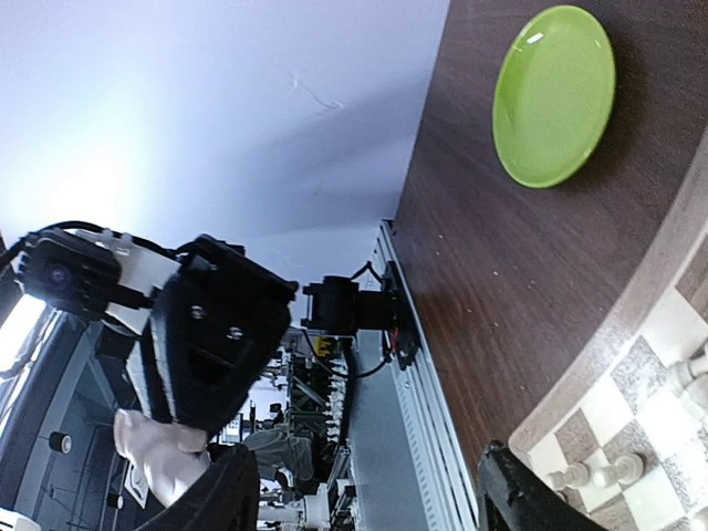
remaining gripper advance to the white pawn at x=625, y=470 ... 1.8 cm
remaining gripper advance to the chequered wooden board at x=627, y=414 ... 4.4 cm
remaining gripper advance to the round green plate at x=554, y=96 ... 21.7 cm
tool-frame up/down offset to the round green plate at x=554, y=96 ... 10.6 cm up
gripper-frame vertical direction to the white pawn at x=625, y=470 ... down
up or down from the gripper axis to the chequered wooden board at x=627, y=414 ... down
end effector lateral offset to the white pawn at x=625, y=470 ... 12.9 cm right
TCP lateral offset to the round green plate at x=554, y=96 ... 15.0 cm right
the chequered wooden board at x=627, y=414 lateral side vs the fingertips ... right
